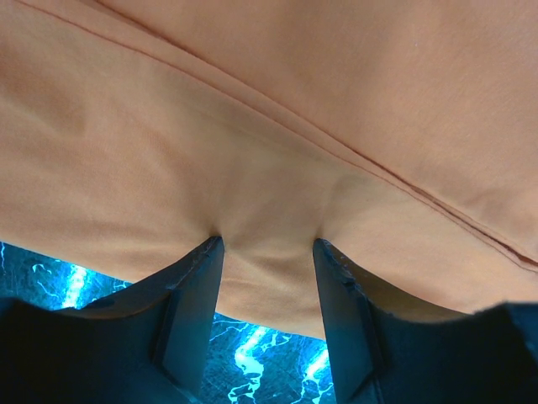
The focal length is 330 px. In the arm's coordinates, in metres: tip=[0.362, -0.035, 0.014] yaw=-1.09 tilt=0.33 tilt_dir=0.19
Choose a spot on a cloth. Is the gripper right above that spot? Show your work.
Cloth: at (371, 125)
Going straight down, the gripper lands at: (266, 247)
Error right in the image ~ 0.041 m
Error up in the image ~ 0.055 m
Image right, in the arm's axes = (cos(yaw), sin(yaw)) = (cos(-1.09), sin(-1.09)) = (0.462, -0.887)
Image up, in the arm's axes = (-sin(yaw), cos(yaw)) = (0.887, 0.462)
Move = error right * image right + error up * image up = 0.041 * (0.462, -0.887) + 0.055 * (0.887, 0.462) = (0.068, -0.011) m
Target = tip + move = (0.362, -0.035) + (0.068, -0.011) = (0.430, -0.046) m
Distance to move = sqrt(0.068**2 + (-0.011)**2) = 0.069 m
Lined up (within 0.02 m)? 0.069 >= 0.02, so no
